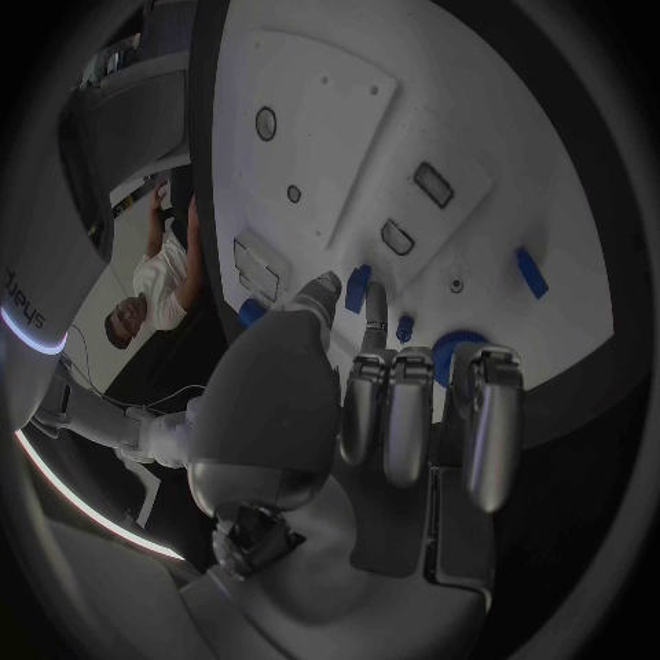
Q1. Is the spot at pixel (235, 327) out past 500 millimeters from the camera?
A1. No.

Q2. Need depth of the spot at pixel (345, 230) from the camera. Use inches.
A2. About 5.4 inches.

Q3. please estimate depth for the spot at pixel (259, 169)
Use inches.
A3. About 5.0 inches.

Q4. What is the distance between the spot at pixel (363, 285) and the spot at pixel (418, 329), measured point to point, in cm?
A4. About 6.7 centimeters.

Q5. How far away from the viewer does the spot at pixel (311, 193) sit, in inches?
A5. About 4.8 inches.

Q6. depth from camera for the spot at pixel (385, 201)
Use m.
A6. About 0.104 meters.

